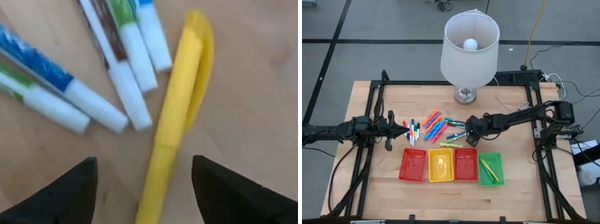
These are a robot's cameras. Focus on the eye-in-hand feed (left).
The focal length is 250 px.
Q: Compute the lateral displacement of the yellow pen @ (167, 150) from the center of the fingertips. [millimetres]
A: right: 10
Q: How much up or down, in gripper terms, separates the jaws' aim from the yellow pen @ (167, 150) in millimetres?
A: up: 7
